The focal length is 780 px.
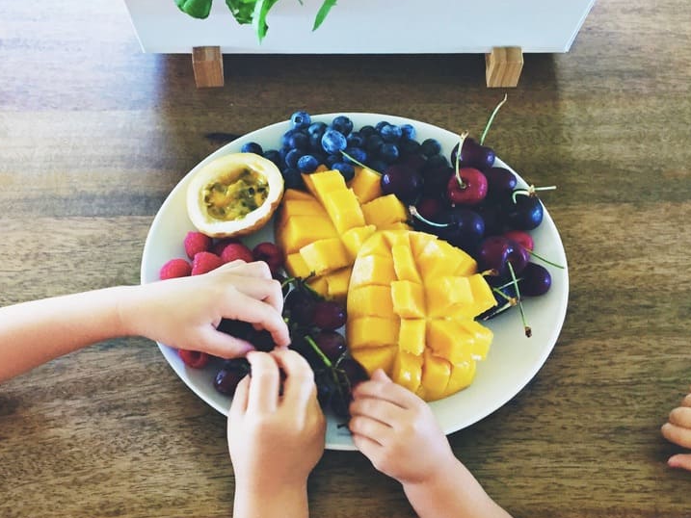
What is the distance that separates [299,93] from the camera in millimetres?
969

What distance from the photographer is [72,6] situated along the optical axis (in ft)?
3.36

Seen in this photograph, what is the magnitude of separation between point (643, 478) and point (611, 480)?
3cm

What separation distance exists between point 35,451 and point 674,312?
668mm

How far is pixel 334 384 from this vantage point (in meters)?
0.75

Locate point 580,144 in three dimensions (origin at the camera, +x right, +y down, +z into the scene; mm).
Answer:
(280, -135, 944)

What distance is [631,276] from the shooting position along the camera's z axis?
855 millimetres

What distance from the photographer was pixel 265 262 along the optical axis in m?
0.80

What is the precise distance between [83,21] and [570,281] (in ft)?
2.25

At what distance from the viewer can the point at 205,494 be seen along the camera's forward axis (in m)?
0.72

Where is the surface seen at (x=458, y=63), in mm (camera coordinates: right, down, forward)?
(143, -248, 1010)

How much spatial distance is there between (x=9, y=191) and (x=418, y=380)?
1.68 ft

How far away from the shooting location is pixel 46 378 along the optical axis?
775 mm

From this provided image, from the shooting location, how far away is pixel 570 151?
94 cm

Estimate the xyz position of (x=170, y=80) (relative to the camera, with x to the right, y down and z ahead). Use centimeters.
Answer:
(-22, -22, 98)

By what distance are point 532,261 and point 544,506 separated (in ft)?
0.84

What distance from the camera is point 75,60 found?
98 cm

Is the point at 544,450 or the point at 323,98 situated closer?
the point at 544,450

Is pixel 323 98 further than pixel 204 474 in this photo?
Yes

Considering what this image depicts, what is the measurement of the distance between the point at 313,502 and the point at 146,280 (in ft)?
0.93

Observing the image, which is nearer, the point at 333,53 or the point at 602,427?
the point at 602,427
